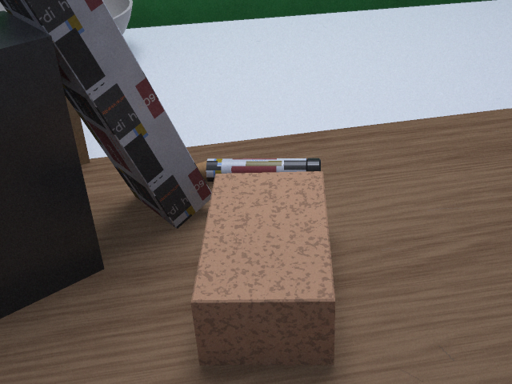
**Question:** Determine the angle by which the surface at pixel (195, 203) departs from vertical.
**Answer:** 0 degrees

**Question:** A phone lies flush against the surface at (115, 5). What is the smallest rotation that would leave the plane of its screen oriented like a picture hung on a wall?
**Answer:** 23 degrees

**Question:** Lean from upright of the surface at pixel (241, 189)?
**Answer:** 90 degrees

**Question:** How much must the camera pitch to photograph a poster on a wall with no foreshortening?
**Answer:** 32 degrees

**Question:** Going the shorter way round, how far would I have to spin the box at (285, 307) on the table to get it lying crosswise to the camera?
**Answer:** 88 degrees

